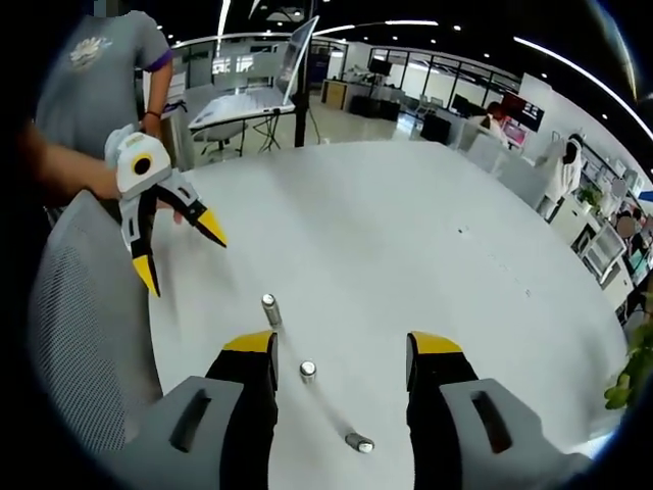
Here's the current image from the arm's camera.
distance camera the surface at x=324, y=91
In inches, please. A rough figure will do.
171 inches
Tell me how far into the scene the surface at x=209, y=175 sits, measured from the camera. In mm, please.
481 millimeters
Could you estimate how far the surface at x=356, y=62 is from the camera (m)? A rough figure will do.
3.97 meters
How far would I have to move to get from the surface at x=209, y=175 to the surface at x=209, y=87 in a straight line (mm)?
2078 millimeters
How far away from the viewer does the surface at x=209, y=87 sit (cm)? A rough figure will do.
156 centimeters
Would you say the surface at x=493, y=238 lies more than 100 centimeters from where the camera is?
No
